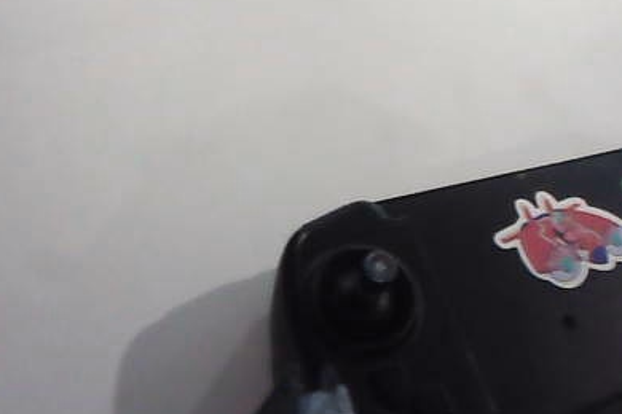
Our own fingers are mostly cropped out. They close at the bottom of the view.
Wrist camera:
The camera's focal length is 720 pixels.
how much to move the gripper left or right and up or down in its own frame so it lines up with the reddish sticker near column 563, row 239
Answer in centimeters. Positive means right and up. [7.4, -8.6]
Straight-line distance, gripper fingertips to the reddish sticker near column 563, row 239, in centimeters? 17.7
